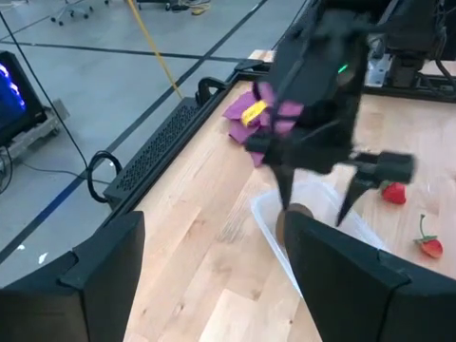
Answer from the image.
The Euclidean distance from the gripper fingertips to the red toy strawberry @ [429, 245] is 42.4 centimetres.
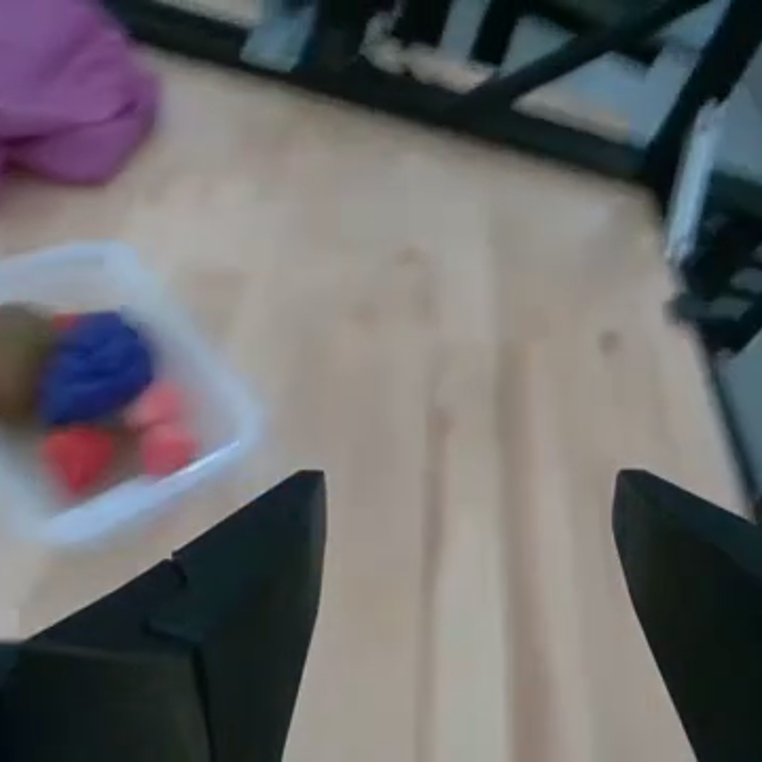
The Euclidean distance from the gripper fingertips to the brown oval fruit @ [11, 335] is 32.1 centimetres.
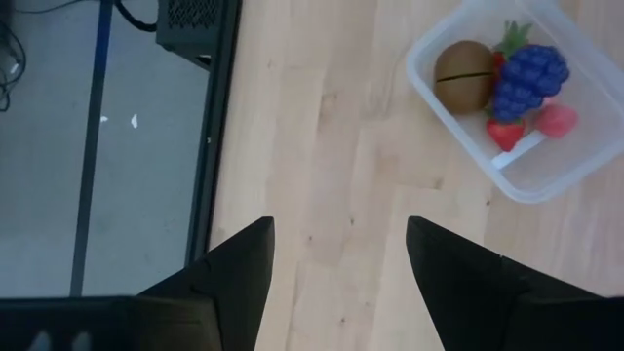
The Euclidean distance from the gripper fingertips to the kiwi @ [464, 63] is 23.7 centimetres.
